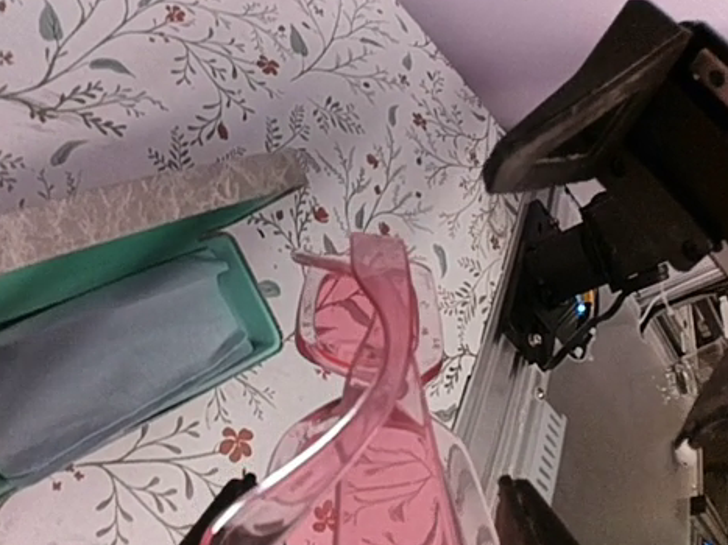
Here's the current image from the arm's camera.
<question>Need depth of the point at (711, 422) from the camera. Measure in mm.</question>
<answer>98</answer>
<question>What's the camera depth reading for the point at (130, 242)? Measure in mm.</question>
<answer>162</answer>
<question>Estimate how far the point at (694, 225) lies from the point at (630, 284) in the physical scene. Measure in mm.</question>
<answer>273</answer>
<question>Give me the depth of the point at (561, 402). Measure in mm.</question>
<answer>447</answer>
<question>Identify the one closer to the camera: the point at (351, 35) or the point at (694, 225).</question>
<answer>point at (694, 225)</answer>
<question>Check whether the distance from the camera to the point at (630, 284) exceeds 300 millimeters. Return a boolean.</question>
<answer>True</answer>
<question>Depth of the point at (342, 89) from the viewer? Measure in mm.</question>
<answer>396</answer>
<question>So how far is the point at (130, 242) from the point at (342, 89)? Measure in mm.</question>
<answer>275</answer>
